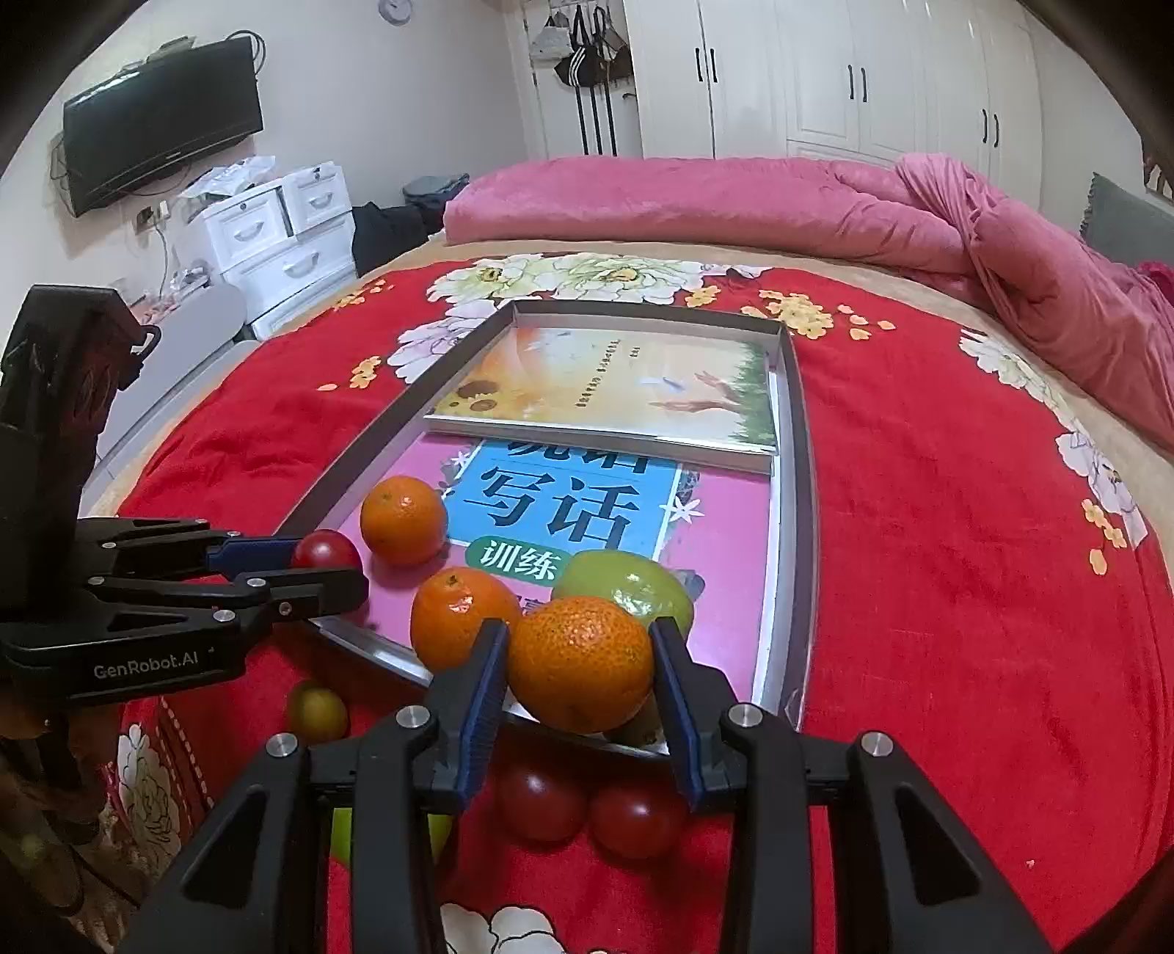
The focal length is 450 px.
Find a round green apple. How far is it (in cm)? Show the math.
Location: (633, 581)
Opposite edges: (565, 567), (693, 606)
Span in the image = √((693 − 565)² + (606 − 567)²) = 134 px
Actual span ≈ 4.5 cm
Distance = focal length × actual span ÷ span in the image = 450 × 4.5 ÷ 134 = 15.1 cm
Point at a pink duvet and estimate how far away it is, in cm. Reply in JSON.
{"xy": [789, 207], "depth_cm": 49.9}
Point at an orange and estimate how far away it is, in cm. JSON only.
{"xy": [580, 657], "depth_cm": 10.0}
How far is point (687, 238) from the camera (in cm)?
57.0
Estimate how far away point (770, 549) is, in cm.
18.7
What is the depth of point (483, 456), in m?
0.25
